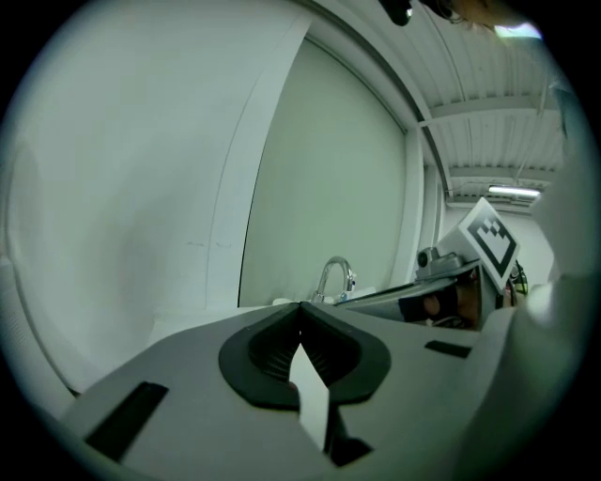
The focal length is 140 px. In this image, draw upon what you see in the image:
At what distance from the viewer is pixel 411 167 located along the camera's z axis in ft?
3.941

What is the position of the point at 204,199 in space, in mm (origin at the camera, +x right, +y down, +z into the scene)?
(-243, -98, 310)

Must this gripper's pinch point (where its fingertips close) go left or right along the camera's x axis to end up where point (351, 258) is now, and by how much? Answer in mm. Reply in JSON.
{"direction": "right", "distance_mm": 314}

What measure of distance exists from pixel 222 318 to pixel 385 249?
1244 mm

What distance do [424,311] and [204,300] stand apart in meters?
0.459

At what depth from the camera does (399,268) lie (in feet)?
4.129

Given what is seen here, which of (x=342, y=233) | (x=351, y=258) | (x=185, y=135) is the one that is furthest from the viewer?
(x=351, y=258)

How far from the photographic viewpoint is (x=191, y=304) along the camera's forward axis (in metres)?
0.313

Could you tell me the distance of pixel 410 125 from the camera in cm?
110.7

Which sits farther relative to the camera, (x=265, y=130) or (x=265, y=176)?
(x=265, y=176)

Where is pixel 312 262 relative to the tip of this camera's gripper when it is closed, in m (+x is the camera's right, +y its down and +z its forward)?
(0.049, 0.066, 0.578)

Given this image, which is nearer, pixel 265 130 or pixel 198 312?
pixel 198 312

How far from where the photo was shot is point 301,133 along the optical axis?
1.869 feet

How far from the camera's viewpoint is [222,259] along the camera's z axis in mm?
350

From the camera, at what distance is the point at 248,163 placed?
0.351 metres

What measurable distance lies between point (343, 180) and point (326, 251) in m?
0.402

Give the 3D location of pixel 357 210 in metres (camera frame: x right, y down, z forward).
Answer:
(0.350, -0.170, 0.831)

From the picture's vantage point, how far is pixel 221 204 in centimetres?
33.2

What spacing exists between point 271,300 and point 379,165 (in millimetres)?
1165

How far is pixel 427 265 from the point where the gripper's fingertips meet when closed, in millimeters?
133

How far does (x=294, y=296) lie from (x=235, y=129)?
69.8 cm

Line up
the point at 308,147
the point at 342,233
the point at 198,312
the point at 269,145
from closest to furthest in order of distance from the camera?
the point at 198,312
the point at 269,145
the point at 308,147
the point at 342,233

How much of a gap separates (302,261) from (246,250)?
0.871 feet

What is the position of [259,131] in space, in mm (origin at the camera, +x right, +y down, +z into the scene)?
(-120, -312, 349)

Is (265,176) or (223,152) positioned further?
(265,176)

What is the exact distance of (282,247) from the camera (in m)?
0.593

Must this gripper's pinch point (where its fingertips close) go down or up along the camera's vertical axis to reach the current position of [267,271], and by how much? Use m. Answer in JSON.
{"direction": "down", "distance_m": 0.082}
